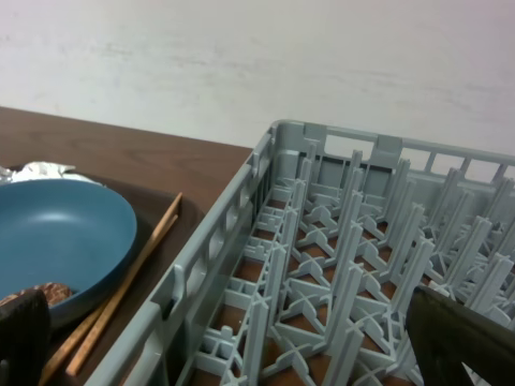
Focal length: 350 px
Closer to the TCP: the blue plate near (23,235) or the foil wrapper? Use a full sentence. Between the blue plate and the foil wrapper, the closer to the fingers is the blue plate.
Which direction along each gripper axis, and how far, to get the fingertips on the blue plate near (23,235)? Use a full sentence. Measured from the fingertips in the tool frame, the blue plate near (23,235) lies 8.7 inches to the left, 4.9 inches down and 9.5 inches forward.
